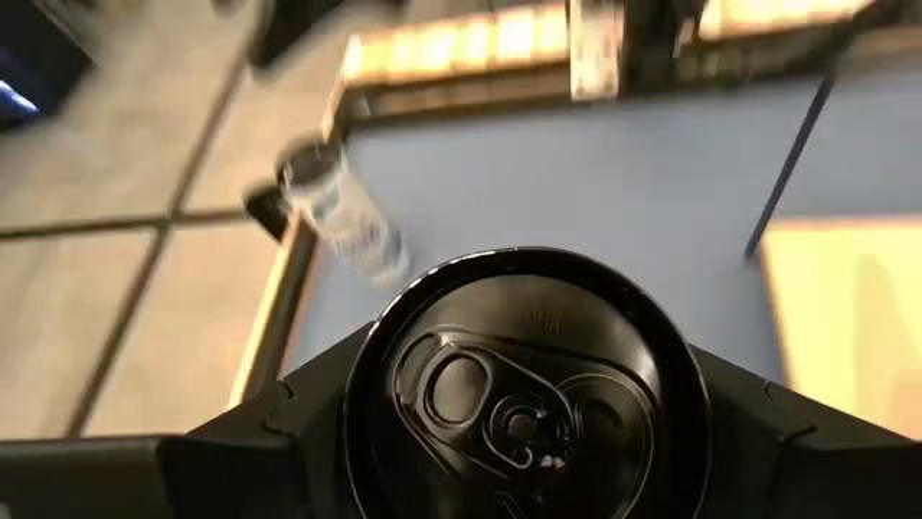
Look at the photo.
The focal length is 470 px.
Operator: how long the canned beverage in real life
[a] 5.0 cm
[b] 8.7 cm
[c] 2.9 cm
[d] 15.1 cm
Robot: d
Operator: Set the gripper width for the canned beverage: how wide is it?
[a] 5.4 cm
[b] 10.2 cm
[c] 2.9 cm
Robot: a
